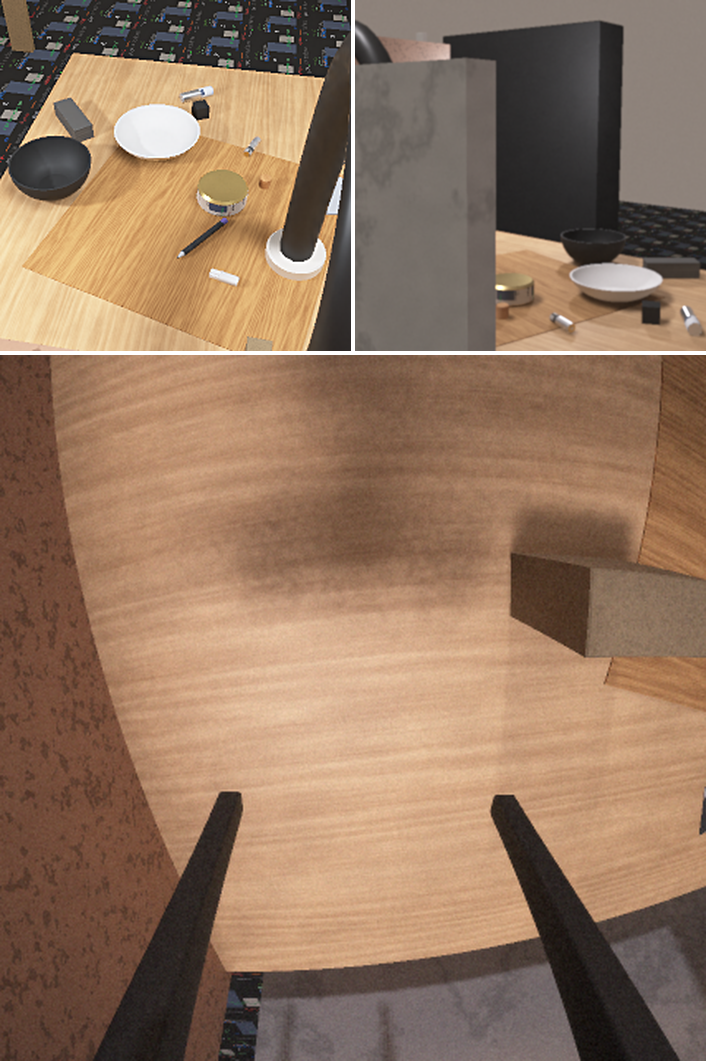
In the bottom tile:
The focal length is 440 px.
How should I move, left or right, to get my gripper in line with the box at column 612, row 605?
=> right
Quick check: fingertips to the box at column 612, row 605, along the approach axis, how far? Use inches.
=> approximately 1.4 in
